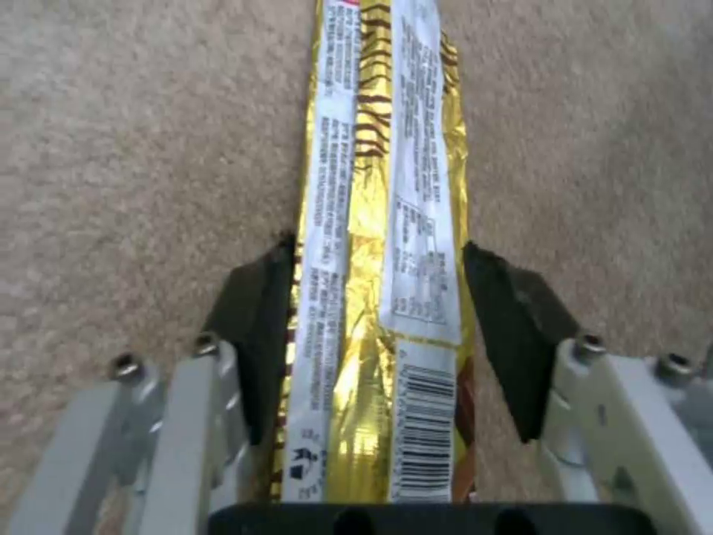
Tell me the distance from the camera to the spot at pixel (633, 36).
Approximately 223 millimetres

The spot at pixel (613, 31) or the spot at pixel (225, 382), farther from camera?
The spot at pixel (613, 31)

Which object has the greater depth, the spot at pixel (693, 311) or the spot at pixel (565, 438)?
The spot at pixel (693, 311)

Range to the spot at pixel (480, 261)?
Approximately 124 millimetres

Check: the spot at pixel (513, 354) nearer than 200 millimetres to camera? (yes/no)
Yes

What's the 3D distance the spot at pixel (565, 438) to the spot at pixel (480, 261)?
Approximately 50 millimetres

